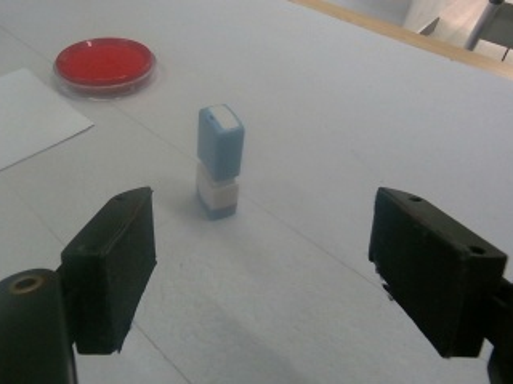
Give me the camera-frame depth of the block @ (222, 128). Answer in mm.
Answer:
154
